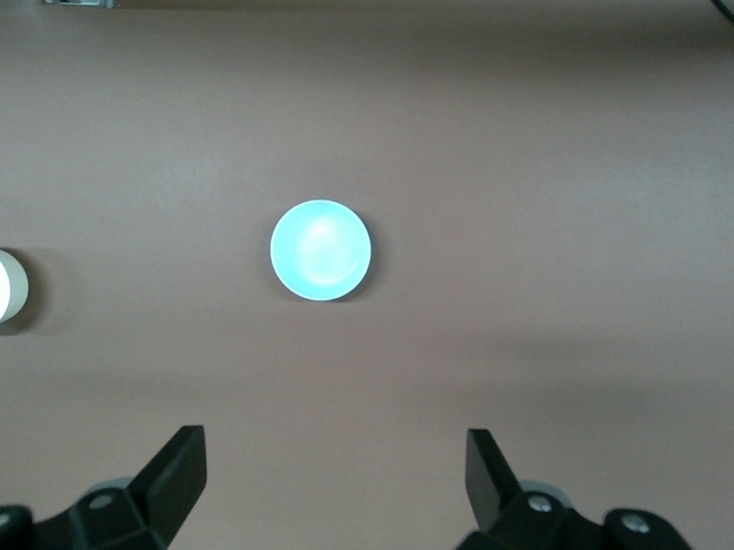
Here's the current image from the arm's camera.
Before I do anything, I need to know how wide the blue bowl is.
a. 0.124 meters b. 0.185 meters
a. 0.124 meters
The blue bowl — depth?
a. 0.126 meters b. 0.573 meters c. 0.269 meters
b. 0.573 meters
